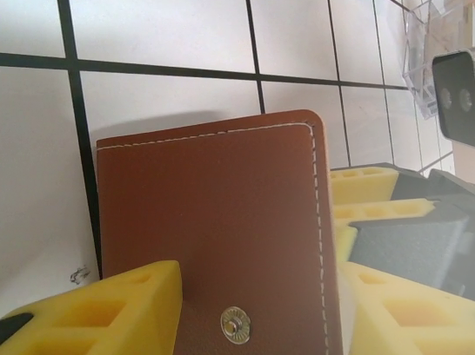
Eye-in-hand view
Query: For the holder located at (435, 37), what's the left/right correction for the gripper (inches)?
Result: 8 in to the right.
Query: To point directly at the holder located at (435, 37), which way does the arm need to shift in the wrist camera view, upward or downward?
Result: Up.
